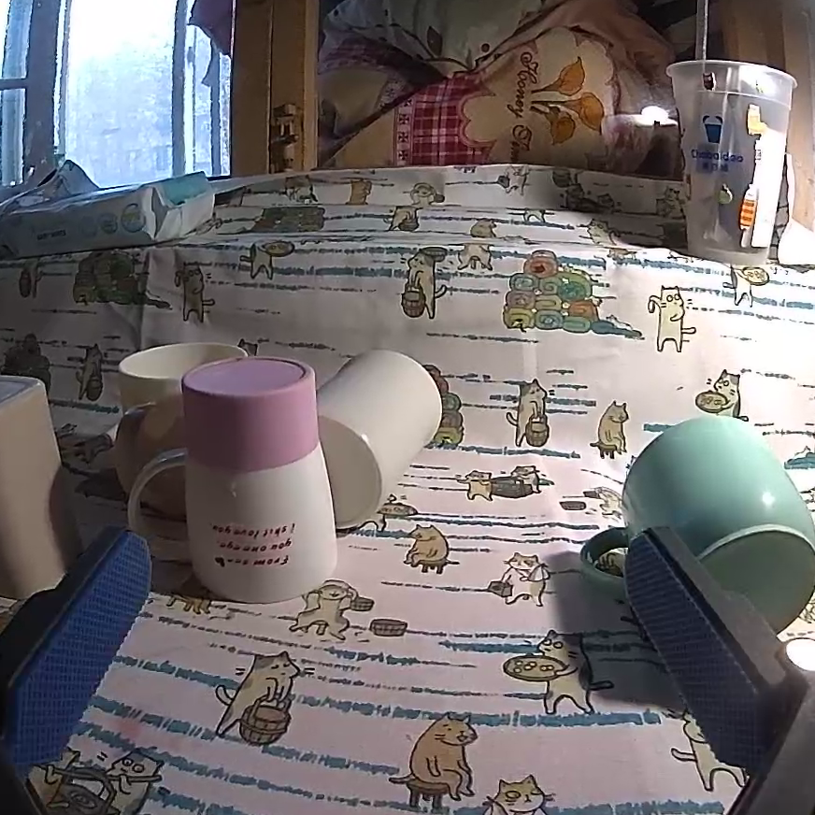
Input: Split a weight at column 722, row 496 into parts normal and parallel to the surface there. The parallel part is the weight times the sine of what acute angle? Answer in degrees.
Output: ~25 degrees
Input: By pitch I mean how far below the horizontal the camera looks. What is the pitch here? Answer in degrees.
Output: ~21 degrees
